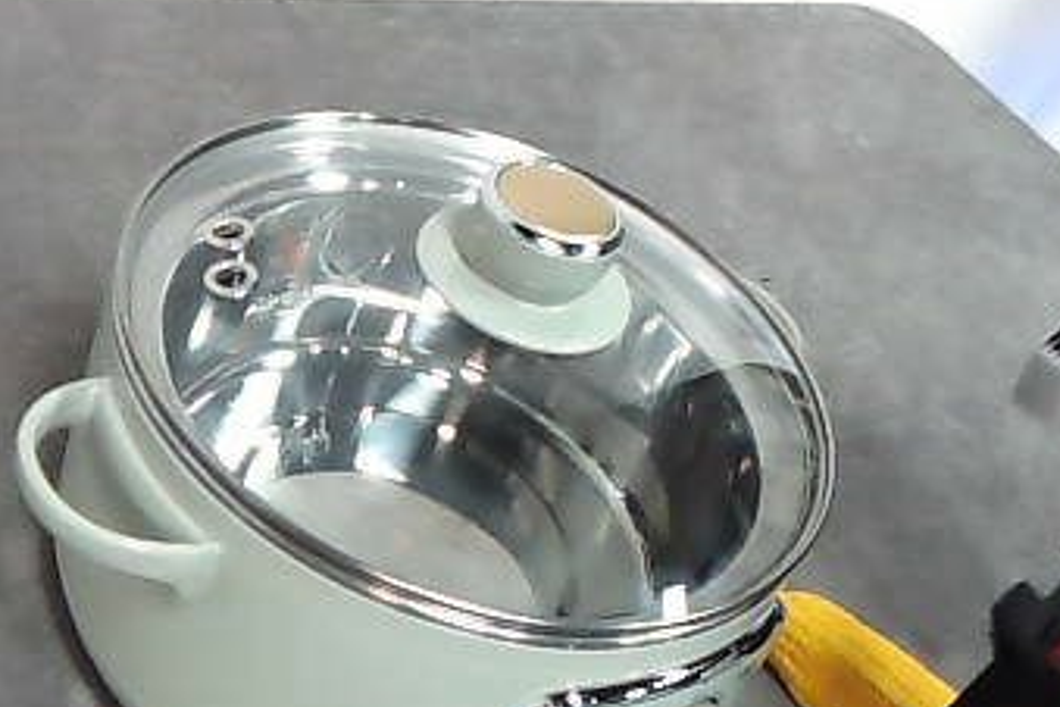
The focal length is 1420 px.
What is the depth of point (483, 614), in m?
0.38
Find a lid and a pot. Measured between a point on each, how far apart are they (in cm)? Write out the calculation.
Lid: pixel (536, 458), depth ≈ 56.8 cm
Pot: pixel (433, 505), depth ≈ 58.5 cm
Difference in the image plane ≈ 4.5 cm
Depth difference = 58.5 − 56.8 = 1.7 cm
Total distance = √(difference in the image plane² + depth difference²) = √(4.5² + 1.7²) = 4.8 cm
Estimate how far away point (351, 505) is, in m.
0.57
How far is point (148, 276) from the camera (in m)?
0.43
